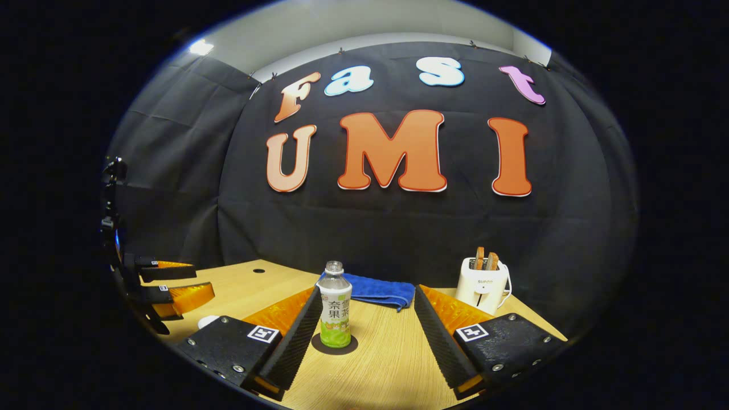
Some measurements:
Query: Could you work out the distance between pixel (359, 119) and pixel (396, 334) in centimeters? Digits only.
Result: 75.6
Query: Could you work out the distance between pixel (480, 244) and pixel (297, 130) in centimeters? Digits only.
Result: 86.3
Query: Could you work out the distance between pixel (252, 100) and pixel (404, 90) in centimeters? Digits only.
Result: 113.8
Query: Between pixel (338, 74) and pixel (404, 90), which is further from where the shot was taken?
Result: pixel (338, 74)
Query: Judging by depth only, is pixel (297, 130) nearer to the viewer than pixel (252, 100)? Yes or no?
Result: Yes.
